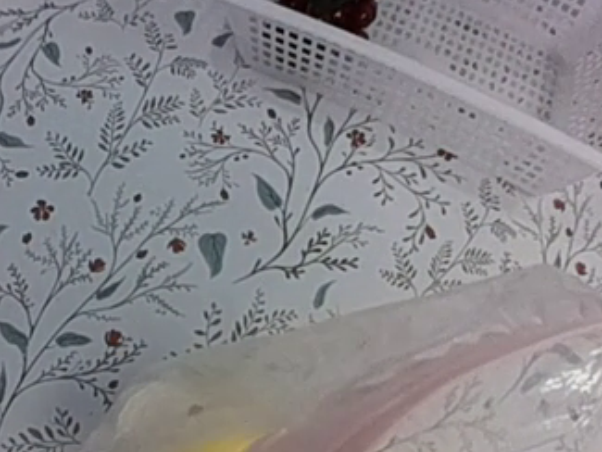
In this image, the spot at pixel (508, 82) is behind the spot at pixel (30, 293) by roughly 16.4 cm.
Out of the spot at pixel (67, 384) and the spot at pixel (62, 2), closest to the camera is the spot at pixel (67, 384).
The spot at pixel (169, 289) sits 40.7 cm from the camera.
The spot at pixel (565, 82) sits 55.4 cm from the camera.
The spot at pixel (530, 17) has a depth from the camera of 57.6 cm.
